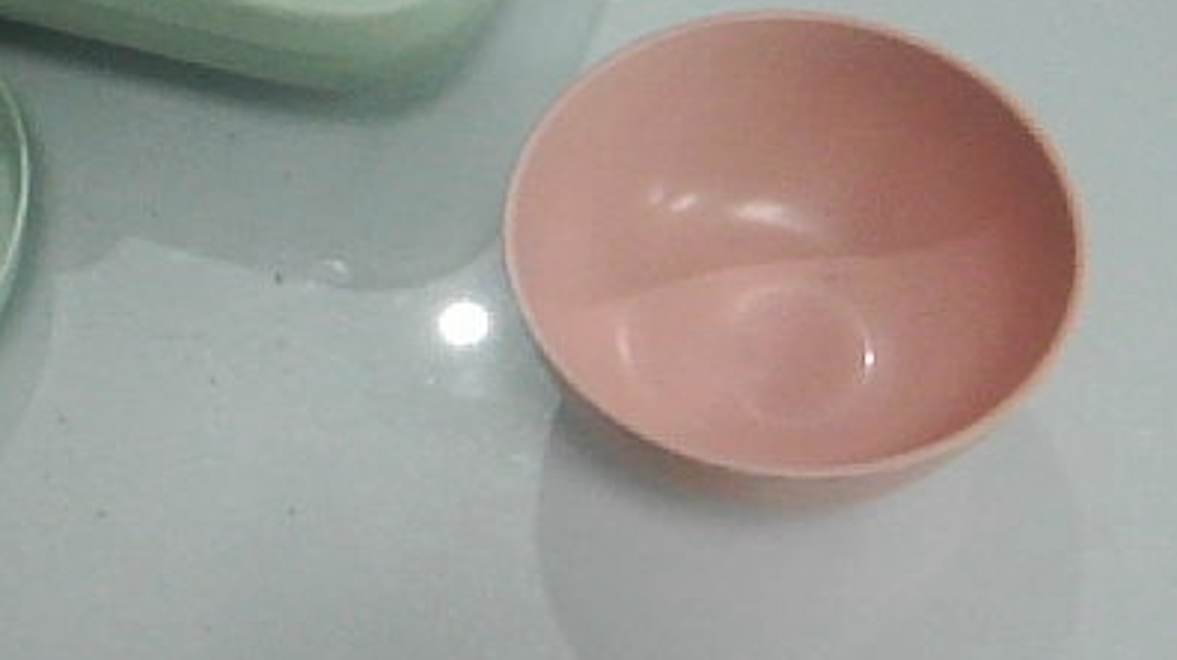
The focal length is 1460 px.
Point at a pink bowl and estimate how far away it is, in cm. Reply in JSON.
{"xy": [792, 236], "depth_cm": 39.2}
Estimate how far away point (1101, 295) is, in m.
0.400
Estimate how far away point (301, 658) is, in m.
0.356
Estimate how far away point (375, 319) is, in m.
0.402
